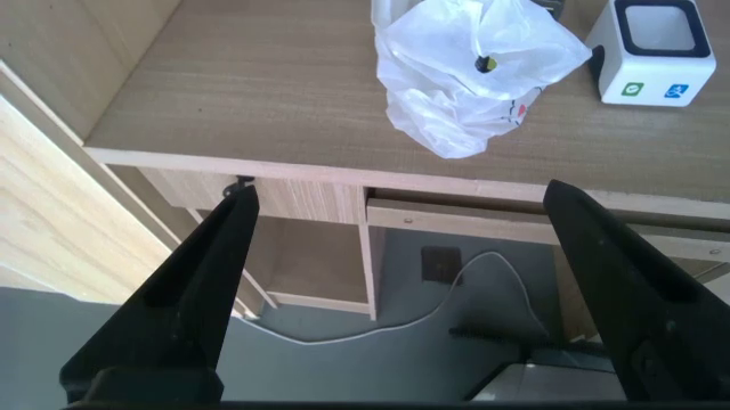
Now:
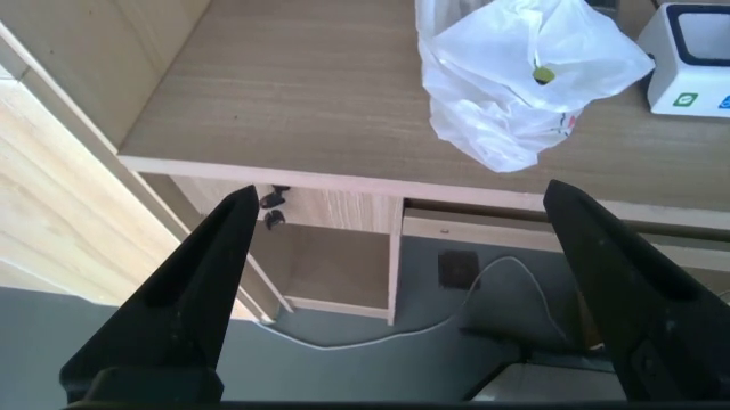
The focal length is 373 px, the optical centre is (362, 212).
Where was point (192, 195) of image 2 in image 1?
[161, 187]
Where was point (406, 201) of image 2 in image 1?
[368, 190]
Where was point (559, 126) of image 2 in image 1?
[508, 115]
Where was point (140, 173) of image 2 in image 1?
[108, 165]
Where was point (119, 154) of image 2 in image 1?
[85, 146]
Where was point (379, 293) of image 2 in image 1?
[359, 287]
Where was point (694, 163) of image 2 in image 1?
[640, 150]
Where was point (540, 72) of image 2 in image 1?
[483, 61]
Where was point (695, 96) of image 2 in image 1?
[641, 85]
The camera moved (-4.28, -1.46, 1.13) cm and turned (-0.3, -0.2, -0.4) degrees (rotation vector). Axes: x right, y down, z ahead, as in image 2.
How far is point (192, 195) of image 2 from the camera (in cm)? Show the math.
Same point in image 1: (161, 187)
Lens distortion: small
With the camera's turn undone = (161, 187) rotated by (0.3, 0.2, 0.4) degrees = (163, 184)
Disparity in x = 163 − 192 = -29 px
Pixels from centre = 163 − 362 = -199 px
Depth = (focal length × move right − pixels from centre × move ahead) / disparity = (373 × (-4.28) − (-199) × 1.13) / (-29) = (-1596.44 − (-224.87)) / (-29) = -1371.57 / (-29) = 47.3 cm
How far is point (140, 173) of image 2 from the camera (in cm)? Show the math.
Same point in image 1: (108, 165)
Lens distortion: small
With the camera's turn undone = (108, 165) rotated by (0.3, 0.2, 0.4) degrees = (110, 161)
Disparity in x = 110 − 140 = -30 px
Pixels from centre = 110 − 362 = -252 px
Depth = (focal length × move right − pixels from centre × move ahead) / disparity = (373 × (-4.28) − (-252) × 1.13) / (-30) = (-1596.44 − (-284.76)) / (-30) = -1311.68 / (-30) = 43.7 cm
